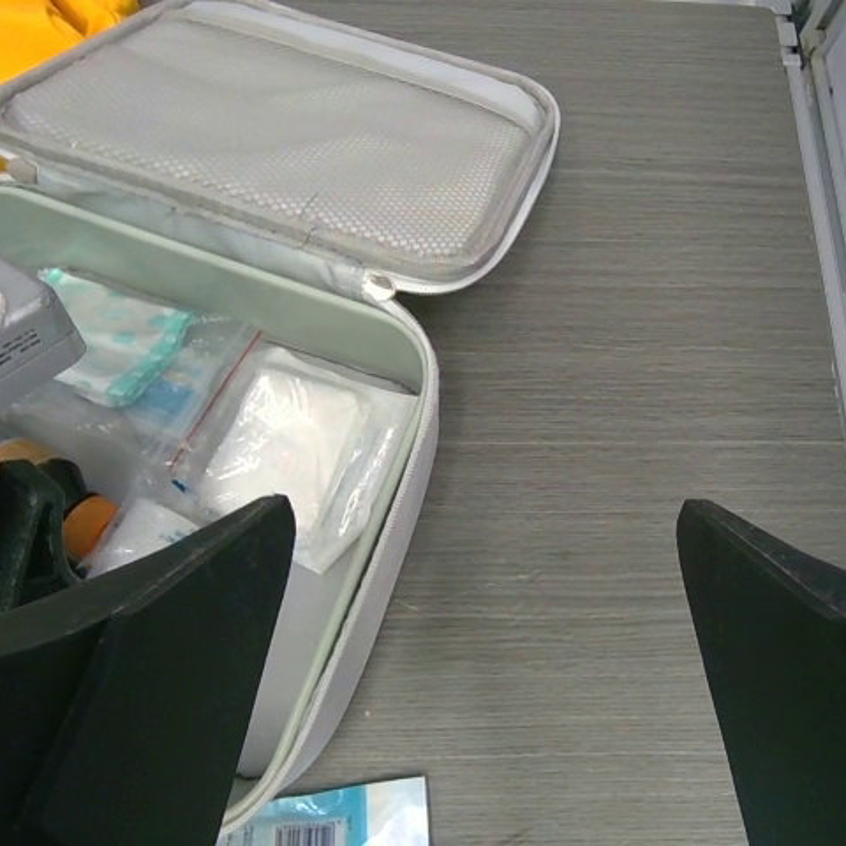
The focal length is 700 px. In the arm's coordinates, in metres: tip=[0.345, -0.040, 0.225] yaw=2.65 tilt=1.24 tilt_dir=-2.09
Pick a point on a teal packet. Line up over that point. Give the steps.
Teal packet: pixel (386, 811)
Going straight down, the gripper lands at: (461, 618)
Gap right in the picture ~ -0.033 m
Gap up in the picture ~ -0.085 m
Picture right, in the arm's axes = (cos(yaw), sin(yaw)) = (cos(2.65), sin(2.65)) = (-0.882, 0.472)
Picture up, in the arm's axes = (-sin(yaw), cos(yaw)) = (-0.472, -0.882)
Move = gap right * picture right + gap up * picture up = -0.033 * (-0.882, 0.472) + (-0.085) * (-0.472, -0.882) = (0.069, 0.059) m
Goal = tip + move = (0.345, -0.040) + (0.069, 0.059) = (0.414, 0.019) m
Length of the move = sqrt(0.069**2 + 0.059**2) = 0.091 m
Lined up already (within 0.02 m)? 0.091 >= 0.02, so no
